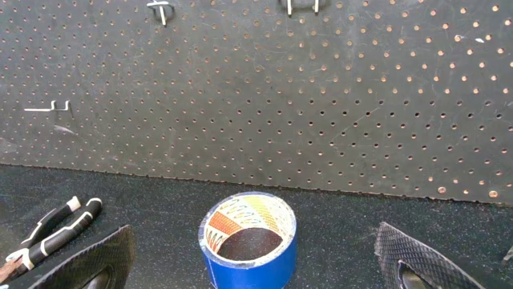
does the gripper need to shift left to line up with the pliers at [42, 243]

Yes.

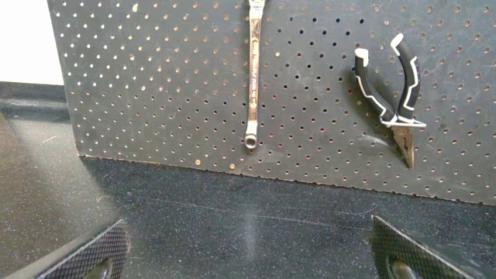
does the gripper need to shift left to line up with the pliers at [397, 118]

No.

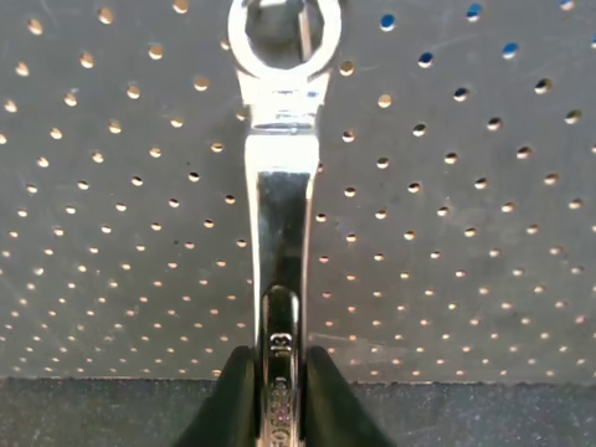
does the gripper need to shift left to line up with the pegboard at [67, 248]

Yes.

